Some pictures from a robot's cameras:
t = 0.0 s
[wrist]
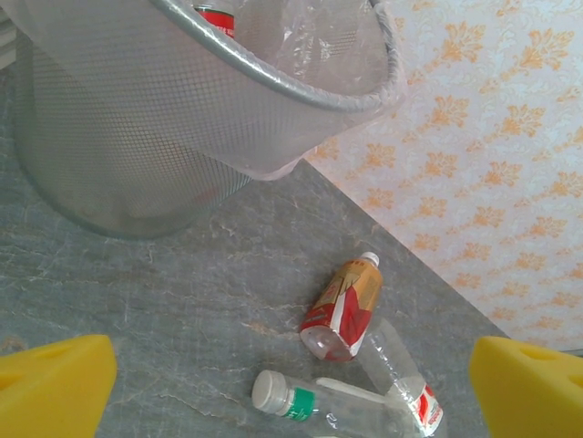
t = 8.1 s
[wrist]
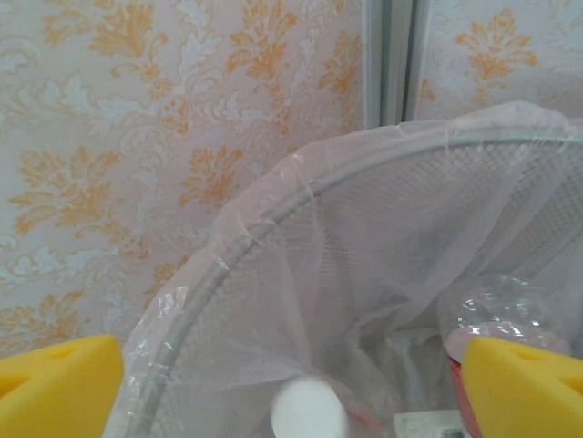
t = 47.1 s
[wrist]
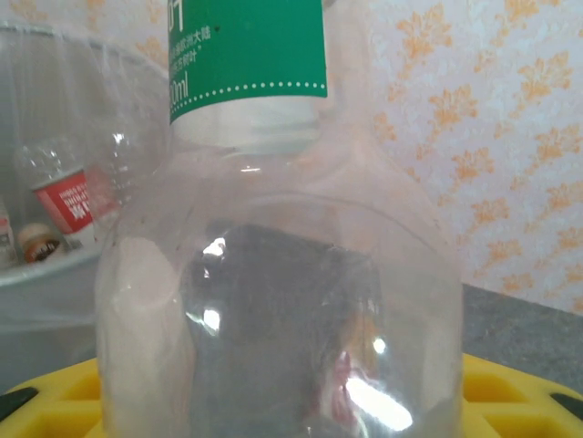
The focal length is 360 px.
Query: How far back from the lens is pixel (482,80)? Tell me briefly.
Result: About 39.5 cm from the camera.
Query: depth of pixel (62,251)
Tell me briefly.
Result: Estimated at 37.3 cm.
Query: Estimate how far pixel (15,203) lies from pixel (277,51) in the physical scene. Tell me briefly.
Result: The distance is about 43.0 cm.
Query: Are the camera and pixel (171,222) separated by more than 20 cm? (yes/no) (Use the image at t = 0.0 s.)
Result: yes
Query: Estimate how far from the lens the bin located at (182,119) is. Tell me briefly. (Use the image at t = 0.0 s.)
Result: Looks like 20.1 cm.
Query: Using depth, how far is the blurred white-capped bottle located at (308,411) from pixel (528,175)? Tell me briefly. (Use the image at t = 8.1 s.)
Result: Somewhere around 13.6 cm.
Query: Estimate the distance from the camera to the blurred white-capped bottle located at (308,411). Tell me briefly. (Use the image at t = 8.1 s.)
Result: I'd estimate 12.2 cm.
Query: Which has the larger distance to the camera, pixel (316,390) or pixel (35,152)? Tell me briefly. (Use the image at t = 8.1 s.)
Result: That would be pixel (35,152).
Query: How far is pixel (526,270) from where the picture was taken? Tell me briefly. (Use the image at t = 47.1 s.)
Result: It's 59.8 cm away.
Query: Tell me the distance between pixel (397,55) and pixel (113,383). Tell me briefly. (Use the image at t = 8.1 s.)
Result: Approximately 29.8 cm.
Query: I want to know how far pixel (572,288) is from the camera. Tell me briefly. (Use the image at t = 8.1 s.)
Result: About 18.7 cm from the camera.
